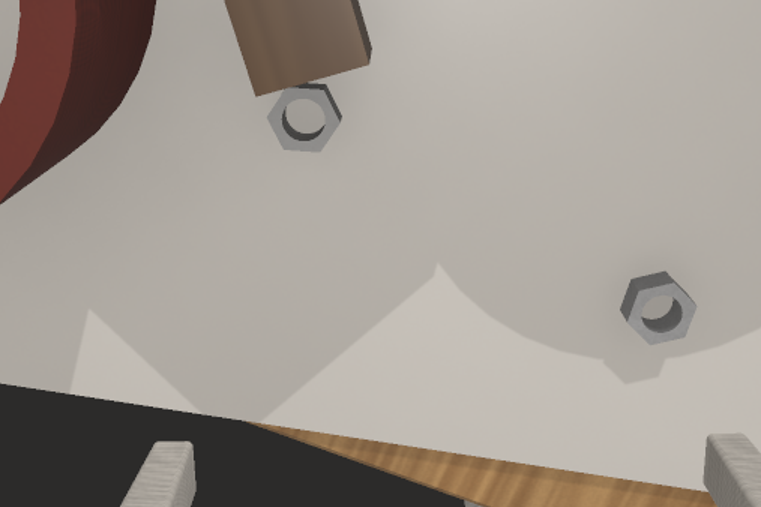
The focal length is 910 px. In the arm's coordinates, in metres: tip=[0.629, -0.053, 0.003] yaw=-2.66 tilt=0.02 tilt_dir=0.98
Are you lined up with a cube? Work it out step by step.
Cube: pixel (297, 20)
Where the gripper would land: (433, 303)
Gap right in the image ~ -0.025 m
Gap up in the image ~ 0.064 m
Image right, in the arm's axes = (cos(yaw), sin(yaw)) = (cos(-2.66), sin(-2.66)) = (-0.886, -0.463)
Image up, in the arm's axes = (-sin(yaw), cos(yaw)) = (0.463, -0.886)
Move = gap right * image right + gap up * image up = -0.025 * (-0.886, -0.463) + 0.064 * (0.463, -0.886) = (0.052, -0.045) m
New position = tip + move = (0.629, -0.053) + (0.052, -0.045) = (0.681, -0.098) m
Distance to move = sqrt(0.052**2 + (-0.045)**2) = 0.069 m
Lined up (within 0.02 m)? 0.069 >= 0.02, so no
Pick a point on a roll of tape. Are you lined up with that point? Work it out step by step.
Roll of tape: pixel (63, 8)
Where the gripper would land: (433, 303)
Gap right in the image ~ -0.057 m
Gap up in the image ~ 0.069 m
Image right, in the arm's axes = (cos(yaw), sin(yaw)) = (cos(-2.66), sin(-2.66)) = (-0.886, -0.463)
Image up, in the arm's axes = (-sin(yaw), cos(yaw)) = (0.463, -0.886)
Move = gap right * image right + gap up * image up = -0.057 * (-0.886, -0.463) + 0.069 * (0.463, -0.886) = (0.082, -0.035) m
New position = tip + move = (0.629, -0.053) + (0.082, -0.035) = (0.711, -0.088) m
Distance to move = sqrt(0.082**2 + (-0.035)**2) = 0.089 m
Lined up (within 0.02 m)? 0.089 >= 0.02, so no
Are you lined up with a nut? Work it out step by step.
Nut: pixel (296, 137)
Where the gripper would land: (433, 303)
Gap right in the image ~ -0.028 m
Gap up in the image ~ 0.039 m
Image right, in the arm's axes = (cos(yaw), sin(yaw)) = (cos(-2.66), sin(-2.66)) = (-0.886, -0.463)
Image up, in the arm's axes = (-sin(yaw), cos(yaw)) = (0.463, -0.886)
Move = gap right * image right + gap up * image up = -0.028 * (-0.886, -0.463) + 0.039 * (0.463, -0.886) = (0.043, -0.022) m
New position = tip + move = (0.629, -0.053) + (0.043, -0.022) = (0.672, -0.075) m
Distance to move = sqrt(0.043**2 + (-0.022)**2) = 0.048 m
Lined up (within 0.02 m)? 0.048 >= 0.02, so no
